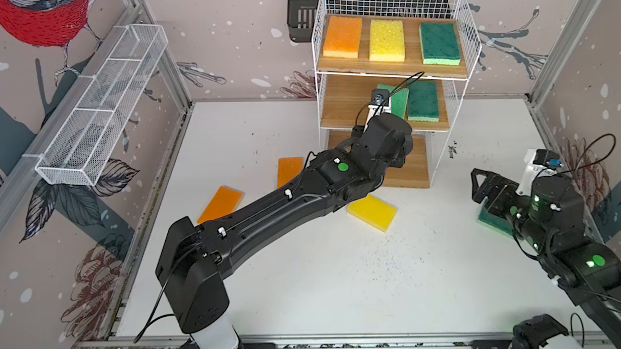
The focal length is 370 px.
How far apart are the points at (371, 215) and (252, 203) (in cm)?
51.5
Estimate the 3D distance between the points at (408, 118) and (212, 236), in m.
0.52
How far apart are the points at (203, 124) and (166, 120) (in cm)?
12.6
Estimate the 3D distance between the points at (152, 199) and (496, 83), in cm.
113.7
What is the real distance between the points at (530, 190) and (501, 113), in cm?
68.5
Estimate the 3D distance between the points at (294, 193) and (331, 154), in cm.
10.4
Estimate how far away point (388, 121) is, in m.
0.57
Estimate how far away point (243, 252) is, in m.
0.54
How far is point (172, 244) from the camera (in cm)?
45.1
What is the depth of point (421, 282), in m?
0.86
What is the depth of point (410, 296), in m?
0.84
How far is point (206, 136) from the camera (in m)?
1.14
